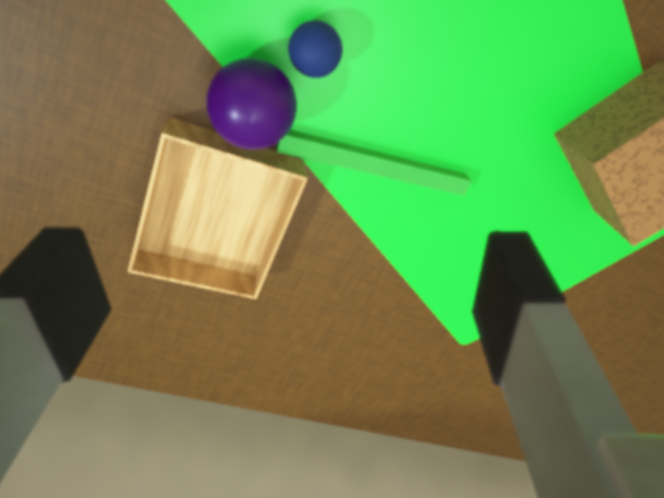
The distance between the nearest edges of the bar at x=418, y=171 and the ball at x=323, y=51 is 4 centimeters.
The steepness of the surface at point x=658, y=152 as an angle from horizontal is 0 deg.
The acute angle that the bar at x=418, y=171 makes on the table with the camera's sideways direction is 18 deg.
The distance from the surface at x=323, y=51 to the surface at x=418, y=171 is 12 centimeters.
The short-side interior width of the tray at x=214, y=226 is 9 centimeters.
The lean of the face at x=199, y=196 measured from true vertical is 90 deg.
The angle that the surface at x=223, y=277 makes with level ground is 89 deg.
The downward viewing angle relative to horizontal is 53 deg.
